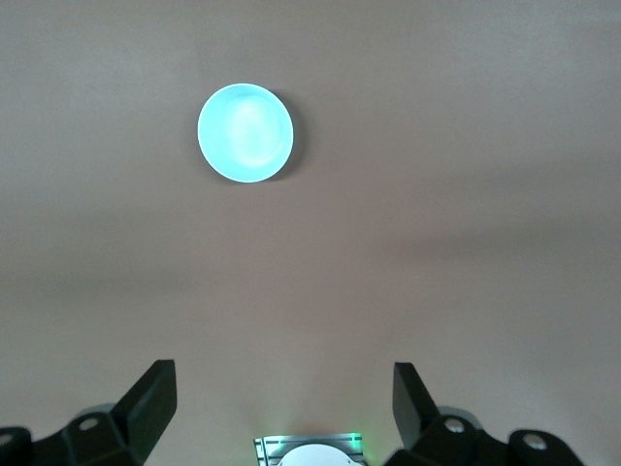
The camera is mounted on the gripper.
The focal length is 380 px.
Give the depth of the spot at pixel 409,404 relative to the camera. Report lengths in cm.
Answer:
12.1 cm
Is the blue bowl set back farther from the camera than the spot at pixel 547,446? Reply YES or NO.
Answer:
YES
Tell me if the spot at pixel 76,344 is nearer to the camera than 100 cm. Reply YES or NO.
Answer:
YES
